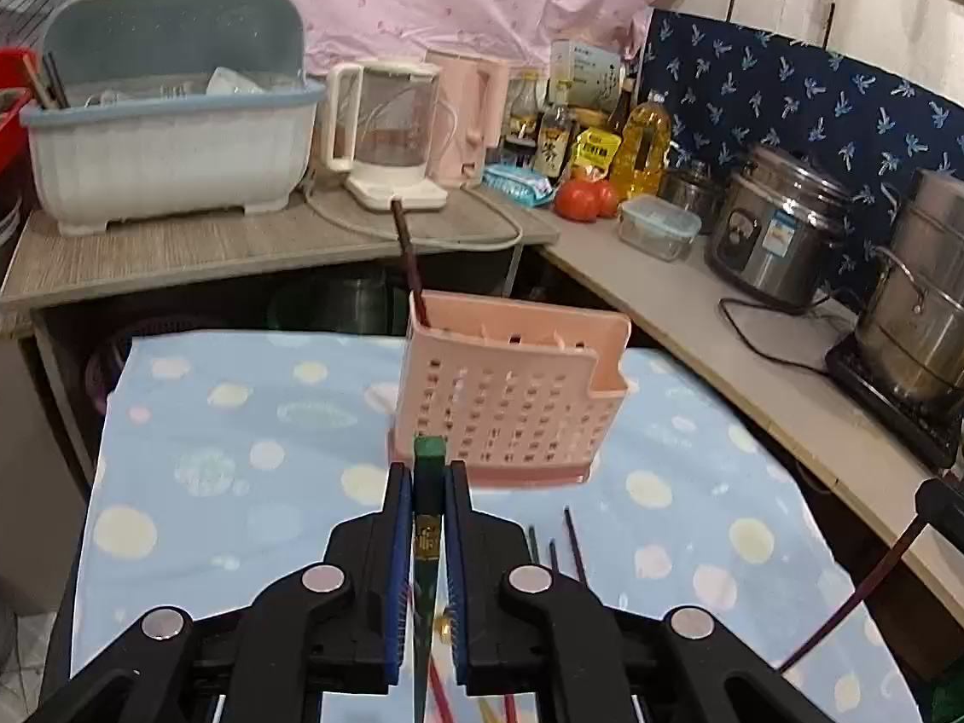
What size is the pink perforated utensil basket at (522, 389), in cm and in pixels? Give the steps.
Actual span: about 15.9 cm
Edge pixels: (500, 485), (523, 301)
Span in the image = sqrt((523 - 500)^2 + (485 - 301)^2) = 185 px
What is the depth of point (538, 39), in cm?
108.8
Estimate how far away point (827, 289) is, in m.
0.94
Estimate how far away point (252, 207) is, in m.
0.69
